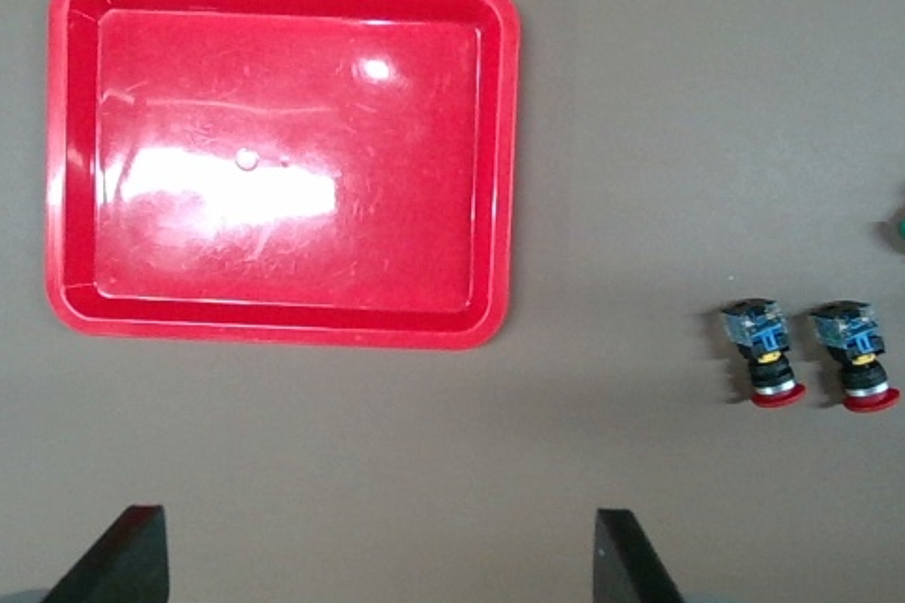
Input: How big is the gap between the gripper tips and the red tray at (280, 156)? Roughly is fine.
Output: I estimate 421 millimetres.
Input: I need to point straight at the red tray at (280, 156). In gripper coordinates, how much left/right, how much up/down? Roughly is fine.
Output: The gripper should go 99 millimetres left and 118 millimetres up.
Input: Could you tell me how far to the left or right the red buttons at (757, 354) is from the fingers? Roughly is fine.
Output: About 250 millimetres right, I think.
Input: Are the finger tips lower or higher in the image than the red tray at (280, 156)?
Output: In the image, the finger tips appear lower than the red tray at (280, 156).
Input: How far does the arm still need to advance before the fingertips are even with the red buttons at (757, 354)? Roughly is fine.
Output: 361 millimetres along the approach axis.
